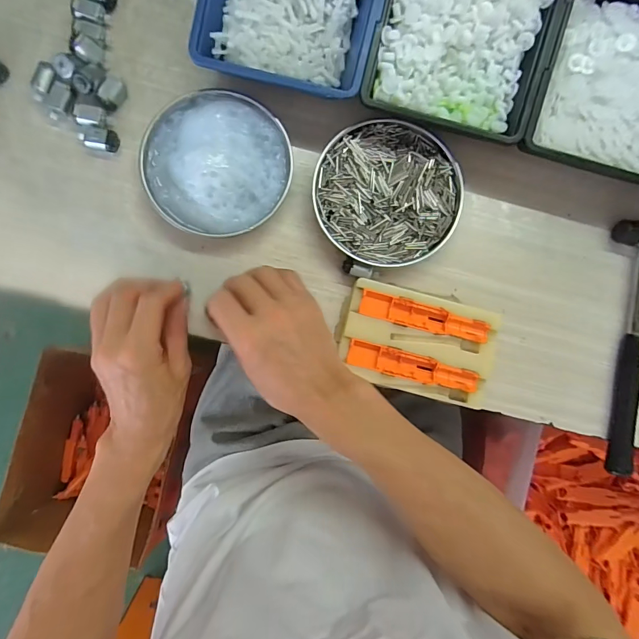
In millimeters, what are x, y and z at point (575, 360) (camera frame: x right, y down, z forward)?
(249, 38, 404)

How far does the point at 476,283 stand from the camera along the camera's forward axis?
39.1 centimetres

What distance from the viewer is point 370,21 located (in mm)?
323

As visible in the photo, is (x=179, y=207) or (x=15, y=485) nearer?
(x=179, y=207)

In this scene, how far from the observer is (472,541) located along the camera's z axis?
0.965 feet

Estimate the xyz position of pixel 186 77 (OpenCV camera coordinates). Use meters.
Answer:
(-0.130, -0.235, 0.374)

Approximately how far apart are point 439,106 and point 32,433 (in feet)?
2.34

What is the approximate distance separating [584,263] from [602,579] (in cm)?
51.8

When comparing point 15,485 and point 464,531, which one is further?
point 15,485

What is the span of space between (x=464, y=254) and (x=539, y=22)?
20.0cm

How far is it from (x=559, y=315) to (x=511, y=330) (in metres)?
0.05

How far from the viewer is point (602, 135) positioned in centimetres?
36.1

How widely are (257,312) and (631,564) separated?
714 millimetres

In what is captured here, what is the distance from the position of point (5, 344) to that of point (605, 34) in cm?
123.9

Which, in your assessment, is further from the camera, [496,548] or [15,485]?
[15,485]

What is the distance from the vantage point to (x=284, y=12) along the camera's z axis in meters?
0.35

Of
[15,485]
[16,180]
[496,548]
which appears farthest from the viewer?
[15,485]

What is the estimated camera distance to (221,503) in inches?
16.30

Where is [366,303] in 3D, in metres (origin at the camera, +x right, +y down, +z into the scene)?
(0.042, -0.016, 0.365)

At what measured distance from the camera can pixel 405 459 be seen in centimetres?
30.7

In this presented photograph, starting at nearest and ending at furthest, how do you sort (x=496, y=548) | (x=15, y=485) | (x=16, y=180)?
(x=496, y=548) → (x=16, y=180) → (x=15, y=485)

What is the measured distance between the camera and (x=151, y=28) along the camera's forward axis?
370 mm

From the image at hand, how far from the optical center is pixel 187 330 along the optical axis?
353 millimetres
